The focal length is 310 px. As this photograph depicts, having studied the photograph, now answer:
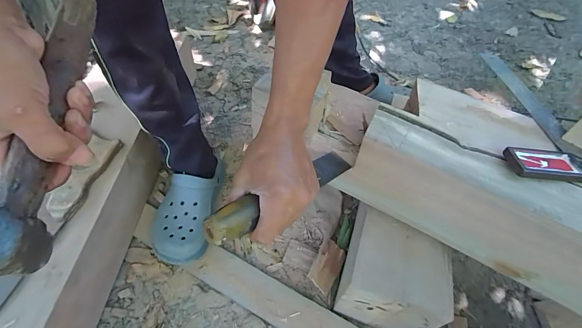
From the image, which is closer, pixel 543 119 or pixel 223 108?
pixel 543 119

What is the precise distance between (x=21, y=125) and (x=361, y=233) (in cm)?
41.8

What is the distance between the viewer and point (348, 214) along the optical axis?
684 mm

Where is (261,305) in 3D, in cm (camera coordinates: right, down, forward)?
(-5.5, 26.2, 57.0)

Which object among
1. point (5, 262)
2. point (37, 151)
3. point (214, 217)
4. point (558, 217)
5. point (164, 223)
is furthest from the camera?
point (164, 223)

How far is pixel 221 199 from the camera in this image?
70.5 cm

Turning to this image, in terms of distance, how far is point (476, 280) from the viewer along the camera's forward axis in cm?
62.1

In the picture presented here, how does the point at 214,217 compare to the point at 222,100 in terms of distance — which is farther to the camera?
the point at 222,100

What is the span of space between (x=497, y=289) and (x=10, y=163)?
2.519 ft

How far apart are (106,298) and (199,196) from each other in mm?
240

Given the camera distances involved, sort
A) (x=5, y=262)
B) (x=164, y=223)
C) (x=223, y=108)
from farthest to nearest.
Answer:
(x=223, y=108), (x=164, y=223), (x=5, y=262)

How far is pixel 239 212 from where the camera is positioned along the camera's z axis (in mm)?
285

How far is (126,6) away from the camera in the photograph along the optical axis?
16.08 inches

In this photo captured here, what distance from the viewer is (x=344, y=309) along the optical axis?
20.92 inches

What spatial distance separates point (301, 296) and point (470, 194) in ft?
1.175

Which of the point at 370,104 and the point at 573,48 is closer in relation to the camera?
the point at 370,104

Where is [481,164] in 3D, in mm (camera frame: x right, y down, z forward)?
(232, 1, 374)

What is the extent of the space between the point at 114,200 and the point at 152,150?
14.6 centimetres

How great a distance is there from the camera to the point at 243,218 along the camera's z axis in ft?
0.933

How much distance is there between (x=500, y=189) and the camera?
350mm

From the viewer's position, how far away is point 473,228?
1.274ft

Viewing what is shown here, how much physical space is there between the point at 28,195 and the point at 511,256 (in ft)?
1.647

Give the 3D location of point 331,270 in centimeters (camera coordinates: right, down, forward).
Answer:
(7.8, 20.8, 59.9)
